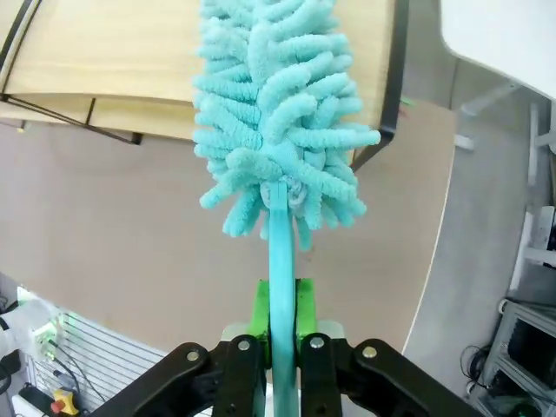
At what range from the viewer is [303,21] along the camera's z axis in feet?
0.36

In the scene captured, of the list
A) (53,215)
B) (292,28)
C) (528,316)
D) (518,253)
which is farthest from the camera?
(518,253)

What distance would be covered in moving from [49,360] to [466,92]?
6.522ft

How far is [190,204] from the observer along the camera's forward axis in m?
0.57

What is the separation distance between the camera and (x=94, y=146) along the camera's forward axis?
23.10 inches

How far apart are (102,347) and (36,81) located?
77.1cm

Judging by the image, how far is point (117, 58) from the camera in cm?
22.1

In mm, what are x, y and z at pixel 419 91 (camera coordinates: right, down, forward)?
(640, -566, 1256)

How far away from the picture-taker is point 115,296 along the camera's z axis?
0.59m

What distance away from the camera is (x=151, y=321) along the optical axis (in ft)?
1.91

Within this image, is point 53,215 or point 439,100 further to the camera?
point 439,100

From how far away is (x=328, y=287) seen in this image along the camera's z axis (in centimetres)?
54.4

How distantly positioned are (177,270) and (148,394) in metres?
0.52

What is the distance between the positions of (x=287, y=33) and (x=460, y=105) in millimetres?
1480

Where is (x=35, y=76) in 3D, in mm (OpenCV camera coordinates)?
(-252, -144, 233)

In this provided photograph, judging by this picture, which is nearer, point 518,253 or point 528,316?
point 528,316

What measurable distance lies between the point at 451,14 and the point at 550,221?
1.27 metres

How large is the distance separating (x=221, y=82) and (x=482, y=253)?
1.59 metres

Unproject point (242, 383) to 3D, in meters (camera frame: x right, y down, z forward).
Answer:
(-0.010, 0.049, 0.082)

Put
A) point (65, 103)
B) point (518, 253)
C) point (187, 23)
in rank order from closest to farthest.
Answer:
1. point (187, 23)
2. point (65, 103)
3. point (518, 253)

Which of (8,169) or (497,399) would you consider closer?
(8,169)

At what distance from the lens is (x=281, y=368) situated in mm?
111

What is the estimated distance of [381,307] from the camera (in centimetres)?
53.5
